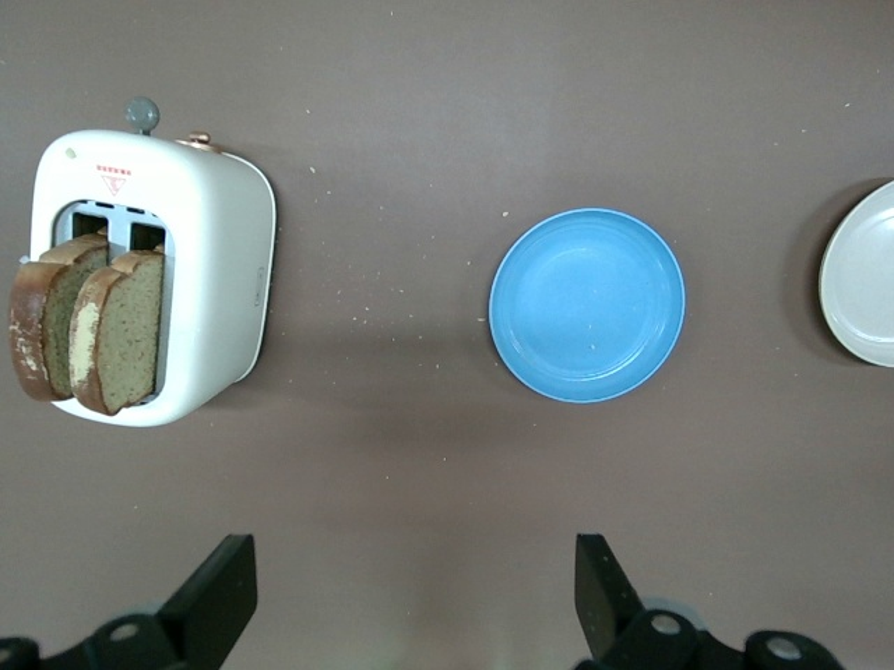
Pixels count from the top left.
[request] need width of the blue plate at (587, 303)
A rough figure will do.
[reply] 0.20 m
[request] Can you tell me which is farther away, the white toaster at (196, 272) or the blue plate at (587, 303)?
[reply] the blue plate
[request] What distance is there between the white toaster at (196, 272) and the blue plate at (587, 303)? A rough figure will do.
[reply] 0.37 m
